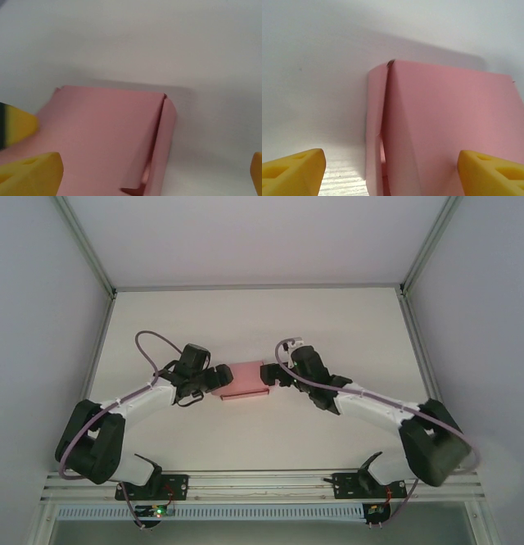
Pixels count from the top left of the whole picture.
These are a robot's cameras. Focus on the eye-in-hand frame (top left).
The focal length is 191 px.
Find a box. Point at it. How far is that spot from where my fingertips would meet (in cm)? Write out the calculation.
Where the fingertips would meet: pixel (158, 159), depth: about 9.4 cm
Box: pixel (102, 136), depth: about 17.6 cm
Ahead = object depth - fingertip depth = 17.6 - 9.4 = 8.2 cm
Right of the fingertips: about -5.2 cm
Down from the fingertips: about 0.9 cm
Total distance = sqrt(ahead^2 + right^2 + down^2) = sqrt(8.2^2 + (-5.2)^2 + 0.9^2) = 9.8 cm
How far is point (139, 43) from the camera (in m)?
0.296
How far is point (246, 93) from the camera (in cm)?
21.0
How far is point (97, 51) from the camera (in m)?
0.319
